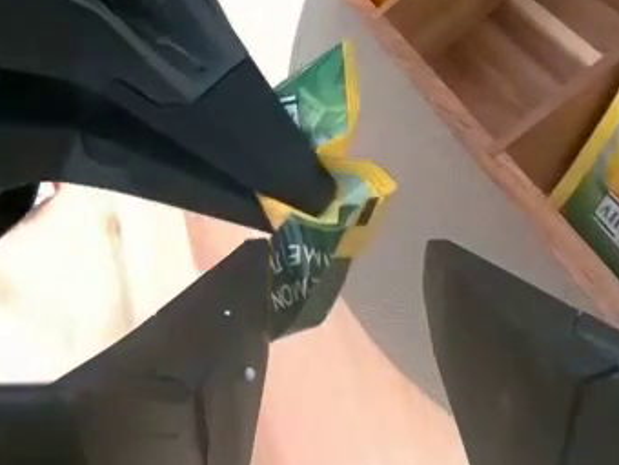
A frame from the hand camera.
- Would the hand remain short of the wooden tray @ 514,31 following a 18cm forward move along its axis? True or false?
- false
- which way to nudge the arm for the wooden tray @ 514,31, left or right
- right
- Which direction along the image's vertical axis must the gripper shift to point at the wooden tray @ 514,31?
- up
